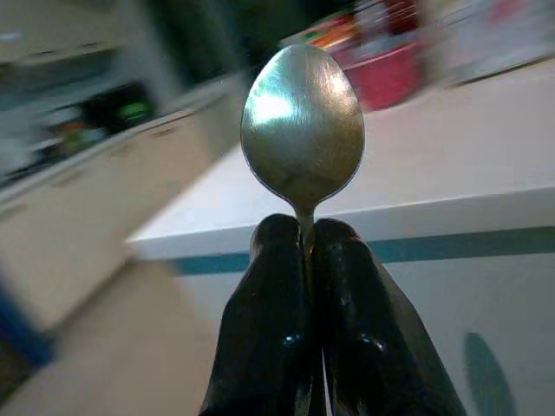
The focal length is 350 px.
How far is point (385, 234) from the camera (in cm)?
26.2
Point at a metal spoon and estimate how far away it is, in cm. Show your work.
Pixel: (303, 129)
Edges: (258, 179), (362, 117)
Span in pixels = √((362 − 258)² + (179 − 117)²) = 121 px
True span ≈ 3.9 cm
Distance = focal length × true span ÷ span in pixels = 350 × 3.9 ÷ 121 = 11.3 cm
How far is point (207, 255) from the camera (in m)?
0.36
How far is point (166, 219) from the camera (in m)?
0.45
